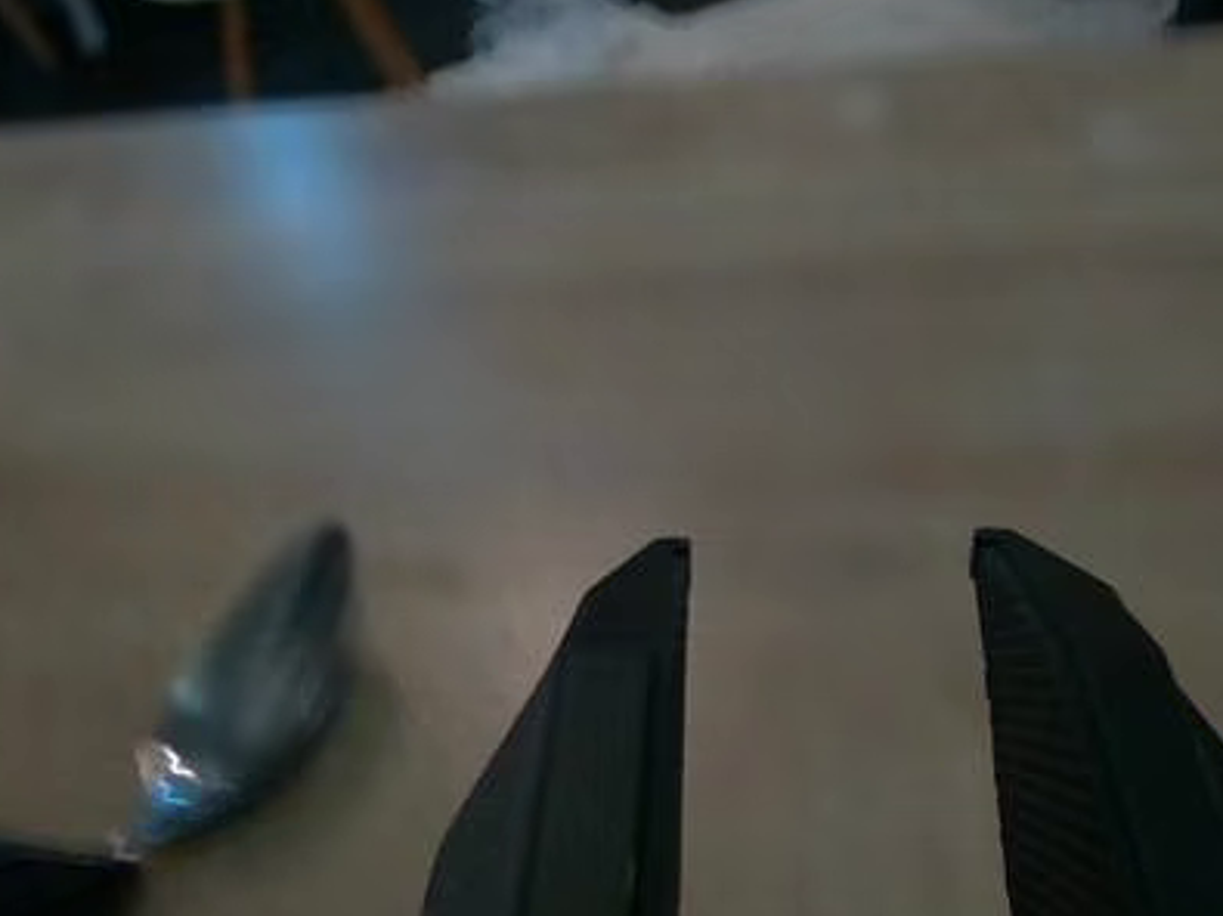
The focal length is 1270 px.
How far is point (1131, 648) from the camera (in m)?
0.09
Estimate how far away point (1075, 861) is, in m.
0.08
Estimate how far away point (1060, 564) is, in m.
0.10
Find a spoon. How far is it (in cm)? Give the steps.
Pixel: (249, 660)
Endpoints: (135, 852), (356, 569)
Size in pixels = sqrt((356 - 135)^2 + (852 - 569)^2) = 359 px
Actual size: about 6.3 cm
Distance = focal length * actual size / size in pixels = 1270 * 6.3 / 359 = 22.3 cm
